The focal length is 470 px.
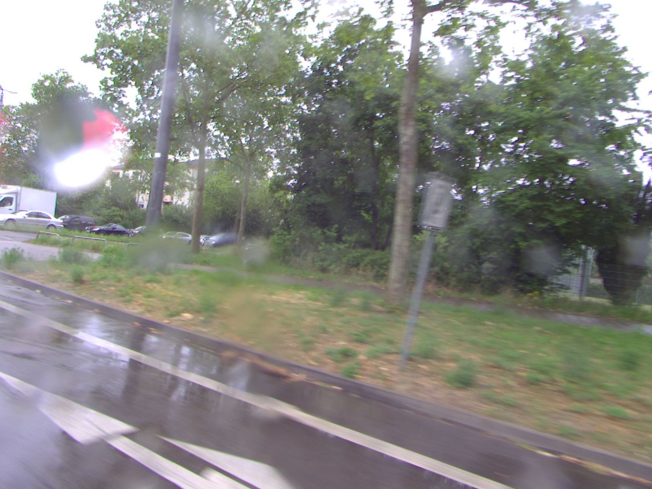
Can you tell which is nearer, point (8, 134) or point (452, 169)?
point (8, 134)

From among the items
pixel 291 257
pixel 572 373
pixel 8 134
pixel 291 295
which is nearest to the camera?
pixel 572 373

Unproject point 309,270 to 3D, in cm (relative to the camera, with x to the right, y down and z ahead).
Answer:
(-65, 99, 1853)

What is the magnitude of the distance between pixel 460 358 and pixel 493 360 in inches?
17.0

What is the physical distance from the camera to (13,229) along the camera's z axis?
91.0 ft

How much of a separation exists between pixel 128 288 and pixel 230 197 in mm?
57508

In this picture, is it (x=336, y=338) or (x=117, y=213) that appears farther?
(x=117, y=213)

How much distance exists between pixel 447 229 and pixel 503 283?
1107 centimetres

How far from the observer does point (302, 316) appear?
8.30 meters

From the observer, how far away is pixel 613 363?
6973 mm

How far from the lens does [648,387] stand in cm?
605

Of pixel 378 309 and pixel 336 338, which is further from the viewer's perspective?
pixel 378 309

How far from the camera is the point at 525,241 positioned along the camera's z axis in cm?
1463

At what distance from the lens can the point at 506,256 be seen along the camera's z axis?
1546 cm

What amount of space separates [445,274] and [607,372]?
9514 millimetres

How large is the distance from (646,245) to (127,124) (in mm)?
20937

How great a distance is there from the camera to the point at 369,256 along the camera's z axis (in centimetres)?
1738

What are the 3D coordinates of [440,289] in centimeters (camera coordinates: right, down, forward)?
(380, 143, 1566)

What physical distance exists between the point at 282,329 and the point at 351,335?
3.62 ft

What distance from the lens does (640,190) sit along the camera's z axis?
15.8m

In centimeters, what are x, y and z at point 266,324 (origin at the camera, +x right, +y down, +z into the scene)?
(-99, 128, 771)

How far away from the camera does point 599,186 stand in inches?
547

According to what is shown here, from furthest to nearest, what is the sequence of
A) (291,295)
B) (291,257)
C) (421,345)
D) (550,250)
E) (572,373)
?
(291,257)
(550,250)
(291,295)
(421,345)
(572,373)
